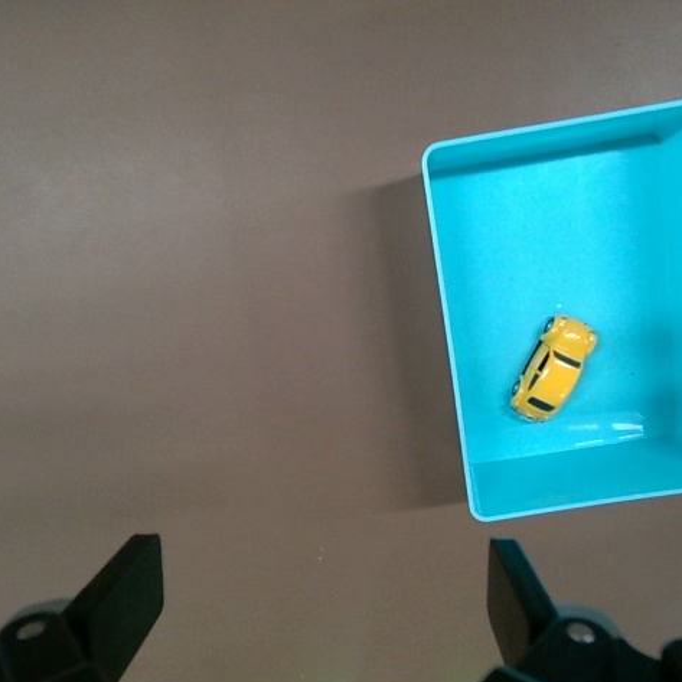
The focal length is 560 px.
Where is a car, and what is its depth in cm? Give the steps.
Location: (554, 368)
Opposite edges: (527, 419), (578, 320)
Span in pixels = sqrt((578 - 527)^2 + (419 - 320)^2) = 111 px
Physical span ≈ 10.8 cm
Distance = focal length * physical span / span in pixels = 560 * 10.8 / 111 = 54.5 cm
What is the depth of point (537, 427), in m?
0.58
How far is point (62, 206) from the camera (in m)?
0.54
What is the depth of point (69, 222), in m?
0.55
